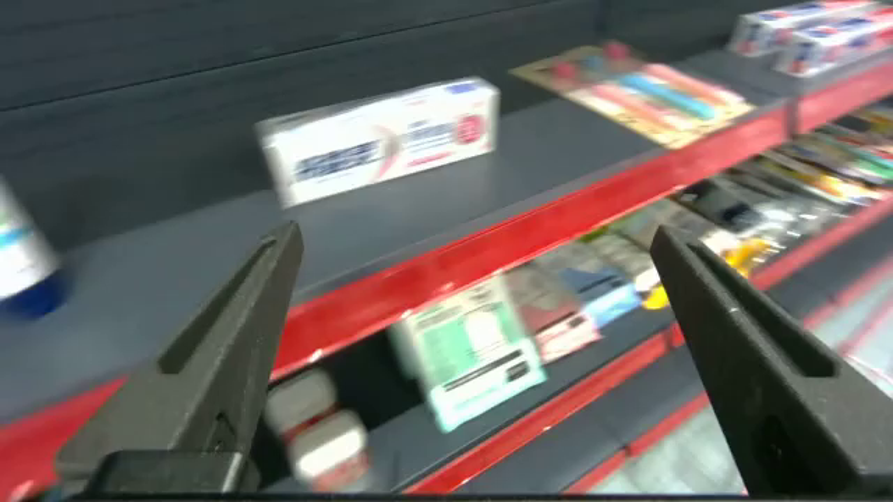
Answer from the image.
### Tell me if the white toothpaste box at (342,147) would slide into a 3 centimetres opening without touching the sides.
no

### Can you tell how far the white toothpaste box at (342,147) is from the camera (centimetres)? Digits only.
37.0

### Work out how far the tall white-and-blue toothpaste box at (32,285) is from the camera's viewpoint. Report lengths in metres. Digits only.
0.292

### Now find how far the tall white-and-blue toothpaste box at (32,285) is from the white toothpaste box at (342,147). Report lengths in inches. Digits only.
8.8

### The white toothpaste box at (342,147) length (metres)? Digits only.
0.201

